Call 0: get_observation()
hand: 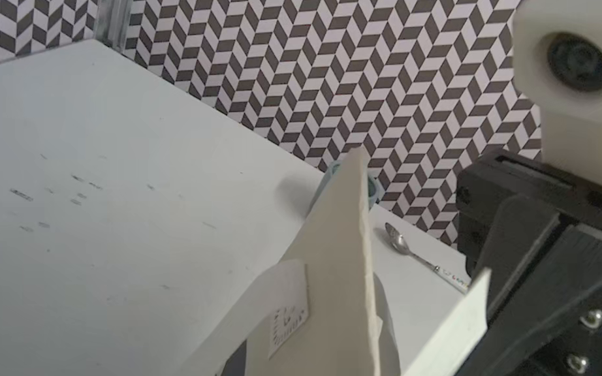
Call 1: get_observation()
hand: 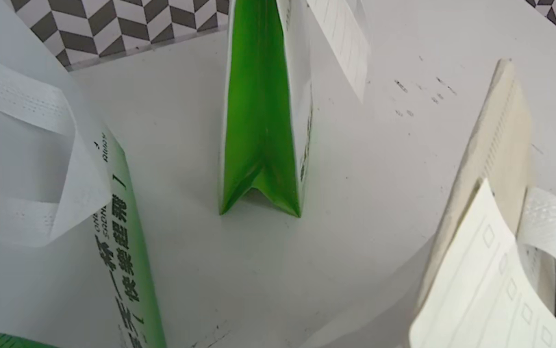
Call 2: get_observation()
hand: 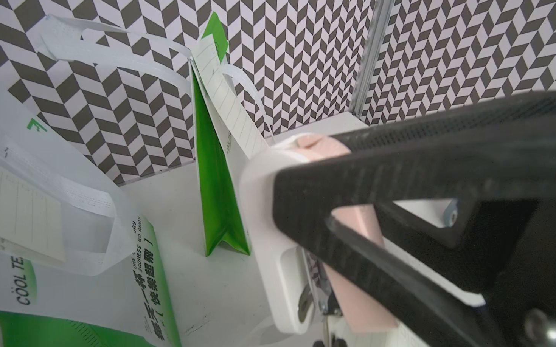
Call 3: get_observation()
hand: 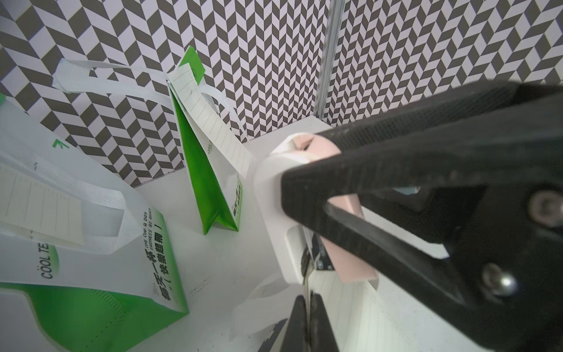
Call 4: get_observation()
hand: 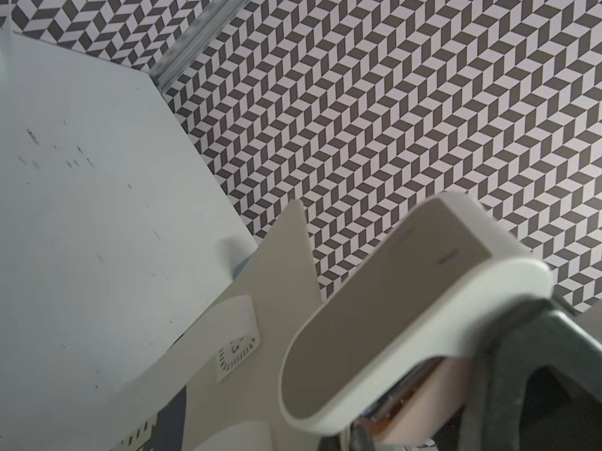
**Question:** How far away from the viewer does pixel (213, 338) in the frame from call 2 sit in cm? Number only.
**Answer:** 31.5

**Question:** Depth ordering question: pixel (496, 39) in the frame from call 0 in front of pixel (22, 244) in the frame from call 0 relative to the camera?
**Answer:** No

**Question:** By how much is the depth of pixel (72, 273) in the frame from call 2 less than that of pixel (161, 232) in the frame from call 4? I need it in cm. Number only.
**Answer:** 33.9

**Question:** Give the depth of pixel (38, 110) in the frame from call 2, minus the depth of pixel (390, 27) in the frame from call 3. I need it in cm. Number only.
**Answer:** -12.0

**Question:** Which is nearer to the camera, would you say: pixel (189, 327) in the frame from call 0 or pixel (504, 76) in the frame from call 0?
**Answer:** pixel (189, 327) in the frame from call 0

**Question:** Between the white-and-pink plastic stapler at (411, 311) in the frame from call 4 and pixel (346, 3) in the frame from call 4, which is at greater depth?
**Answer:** pixel (346, 3) in the frame from call 4

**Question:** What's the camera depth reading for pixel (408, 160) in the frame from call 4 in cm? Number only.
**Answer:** 65.5

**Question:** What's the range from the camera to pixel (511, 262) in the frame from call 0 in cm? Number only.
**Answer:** 13.7

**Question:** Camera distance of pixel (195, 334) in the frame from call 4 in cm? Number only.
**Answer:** 16.9

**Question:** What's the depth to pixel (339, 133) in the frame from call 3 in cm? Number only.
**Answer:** 8.1

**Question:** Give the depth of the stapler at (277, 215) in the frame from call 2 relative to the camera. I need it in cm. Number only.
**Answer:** 6.8

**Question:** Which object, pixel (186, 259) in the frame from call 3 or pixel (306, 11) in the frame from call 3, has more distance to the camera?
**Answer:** pixel (306, 11) in the frame from call 3

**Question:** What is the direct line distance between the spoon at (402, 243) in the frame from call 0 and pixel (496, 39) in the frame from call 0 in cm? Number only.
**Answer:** 29.9

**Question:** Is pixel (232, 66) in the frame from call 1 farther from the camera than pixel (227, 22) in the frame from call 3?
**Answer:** No

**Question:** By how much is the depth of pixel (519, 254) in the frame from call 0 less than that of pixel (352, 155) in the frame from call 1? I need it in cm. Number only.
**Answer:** 31.2

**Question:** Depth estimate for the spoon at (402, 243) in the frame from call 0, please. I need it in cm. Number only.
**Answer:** 60.3

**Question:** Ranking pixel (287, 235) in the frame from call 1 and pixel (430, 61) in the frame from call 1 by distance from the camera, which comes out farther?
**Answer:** pixel (430, 61) in the frame from call 1

